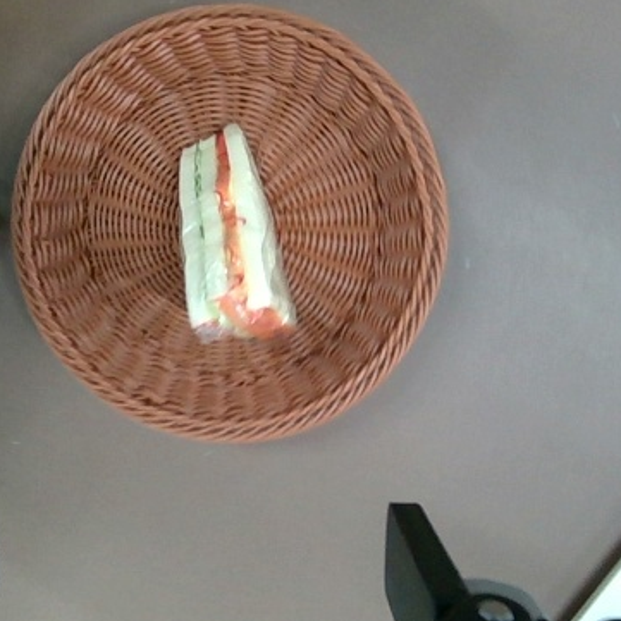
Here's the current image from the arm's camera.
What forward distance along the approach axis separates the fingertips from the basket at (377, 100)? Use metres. 0.286 m
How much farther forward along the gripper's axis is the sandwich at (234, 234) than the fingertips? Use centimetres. 24.8 cm
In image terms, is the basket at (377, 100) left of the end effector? No
